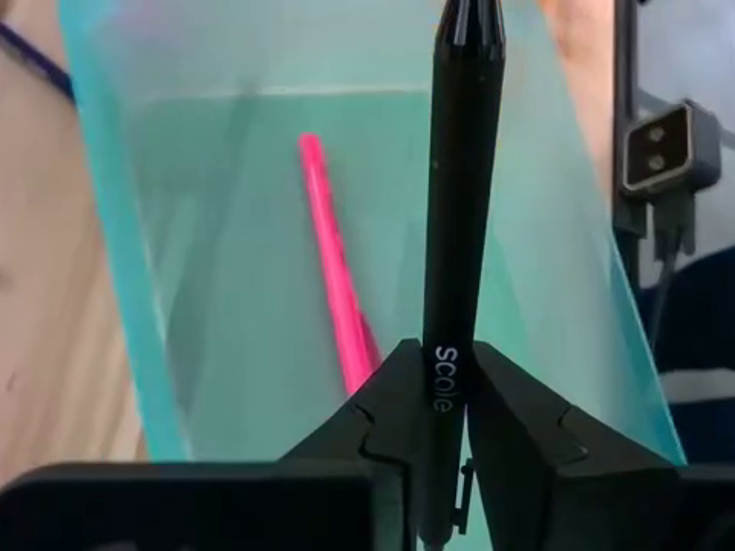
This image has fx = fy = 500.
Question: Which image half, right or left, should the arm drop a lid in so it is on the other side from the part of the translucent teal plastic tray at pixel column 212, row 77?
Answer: right

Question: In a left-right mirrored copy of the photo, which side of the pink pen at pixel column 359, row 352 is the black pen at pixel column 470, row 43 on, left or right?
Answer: left

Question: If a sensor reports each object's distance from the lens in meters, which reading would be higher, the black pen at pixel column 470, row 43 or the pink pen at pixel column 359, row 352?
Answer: the pink pen

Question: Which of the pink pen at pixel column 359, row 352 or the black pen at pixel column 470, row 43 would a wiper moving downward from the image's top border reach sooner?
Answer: the black pen

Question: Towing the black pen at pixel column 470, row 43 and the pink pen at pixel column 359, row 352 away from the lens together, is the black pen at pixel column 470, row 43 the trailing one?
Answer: yes

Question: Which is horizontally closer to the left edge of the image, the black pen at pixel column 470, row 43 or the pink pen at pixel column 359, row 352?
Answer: the pink pen

